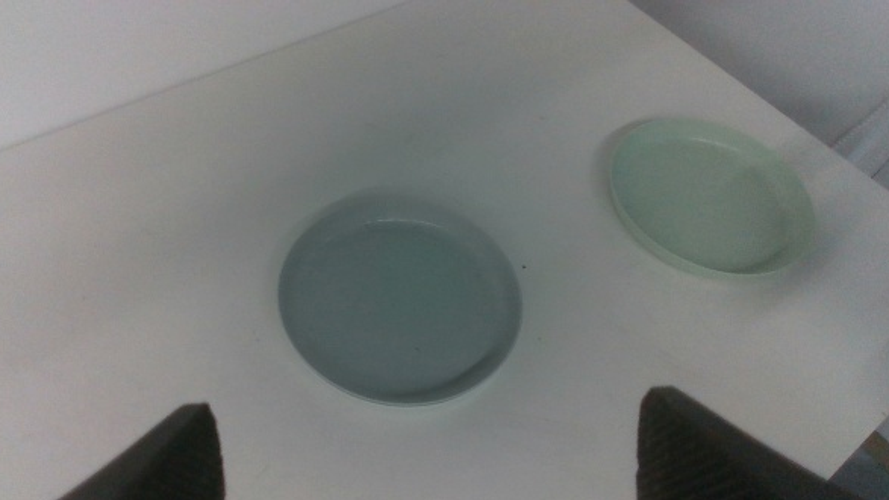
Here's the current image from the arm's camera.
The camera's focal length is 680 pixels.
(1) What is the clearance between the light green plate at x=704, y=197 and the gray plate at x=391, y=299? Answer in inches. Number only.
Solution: 5
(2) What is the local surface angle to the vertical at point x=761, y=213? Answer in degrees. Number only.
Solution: 90
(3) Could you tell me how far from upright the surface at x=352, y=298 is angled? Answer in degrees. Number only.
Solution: 89
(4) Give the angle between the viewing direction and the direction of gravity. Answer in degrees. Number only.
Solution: 40
